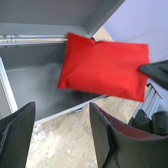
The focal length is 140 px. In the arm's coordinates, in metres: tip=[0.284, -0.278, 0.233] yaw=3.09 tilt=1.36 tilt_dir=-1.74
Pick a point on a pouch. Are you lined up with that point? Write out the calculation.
Pouch: pixel (103, 72)
Spot straight below the gripper: (18, 132)
Offset right in the image ≈ 0.122 m
Offset up in the image ≈ 0.110 m
Image right, in the arm's axes = (cos(yaw), sin(yaw)) = (cos(3.09), sin(3.09)) = (-0.999, 0.052)
Image up, in the arm's axes = (-sin(yaw), cos(yaw)) = (-0.052, -0.999)
Move = offset right × image right + offset up × image up = 0.122 × (-0.999, 0.052) + 0.110 × (-0.052, -0.999) = (-0.128, -0.104) m
New position = tip + move = (0.284, -0.278) + (-0.128, -0.104) = (0.156, -0.382) m
Distance to move = √((-0.128)² + (-0.104)²) = 0.165 m
Lined up (within 0.02 m)? 0.165 ≥ 0.02, so no
